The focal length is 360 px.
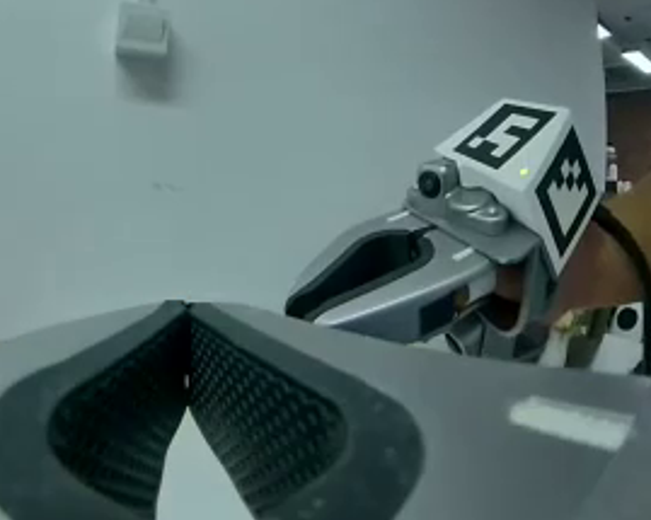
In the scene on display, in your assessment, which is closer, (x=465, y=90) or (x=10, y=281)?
(x=10, y=281)

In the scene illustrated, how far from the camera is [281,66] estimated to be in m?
0.636

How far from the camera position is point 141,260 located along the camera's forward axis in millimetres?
593

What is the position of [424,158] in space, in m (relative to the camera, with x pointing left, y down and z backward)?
(-0.250, -0.234, -0.918)

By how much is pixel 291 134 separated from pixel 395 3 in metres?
0.434

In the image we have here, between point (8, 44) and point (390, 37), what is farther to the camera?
point (390, 37)

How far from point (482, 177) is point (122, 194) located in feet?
1.743

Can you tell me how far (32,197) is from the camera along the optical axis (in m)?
0.455

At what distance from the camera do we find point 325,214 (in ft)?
2.573

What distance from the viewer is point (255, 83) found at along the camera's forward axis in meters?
0.615

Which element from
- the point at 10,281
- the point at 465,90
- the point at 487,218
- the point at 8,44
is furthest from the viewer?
the point at 465,90

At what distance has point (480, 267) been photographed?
0.209 metres

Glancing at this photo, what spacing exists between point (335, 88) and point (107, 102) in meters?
0.460

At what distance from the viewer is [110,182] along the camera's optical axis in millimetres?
521

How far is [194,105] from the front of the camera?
22.15 inches

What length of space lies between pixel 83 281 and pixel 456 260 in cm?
57.6

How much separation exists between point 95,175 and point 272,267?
1.262 feet

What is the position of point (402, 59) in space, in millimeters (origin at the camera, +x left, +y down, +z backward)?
(-208, -446, -807)

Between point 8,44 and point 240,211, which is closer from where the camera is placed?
point 8,44

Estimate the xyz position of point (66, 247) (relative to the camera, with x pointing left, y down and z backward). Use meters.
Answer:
(0.416, 0.005, -0.513)

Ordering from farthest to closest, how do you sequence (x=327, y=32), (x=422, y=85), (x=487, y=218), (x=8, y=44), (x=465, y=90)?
1. (x=465, y=90)
2. (x=422, y=85)
3. (x=327, y=32)
4. (x=8, y=44)
5. (x=487, y=218)

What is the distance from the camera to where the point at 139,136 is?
1.721ft

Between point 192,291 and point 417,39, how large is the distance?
77.1 centimetres
